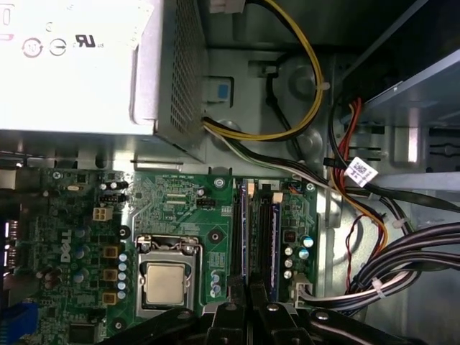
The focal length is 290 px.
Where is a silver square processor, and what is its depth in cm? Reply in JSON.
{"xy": [165, 278], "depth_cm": 22.2}
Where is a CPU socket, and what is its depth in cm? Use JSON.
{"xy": [169, 260], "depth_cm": 22.2}
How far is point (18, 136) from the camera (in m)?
0.109
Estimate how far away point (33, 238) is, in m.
0.230
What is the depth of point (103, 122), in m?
0.089
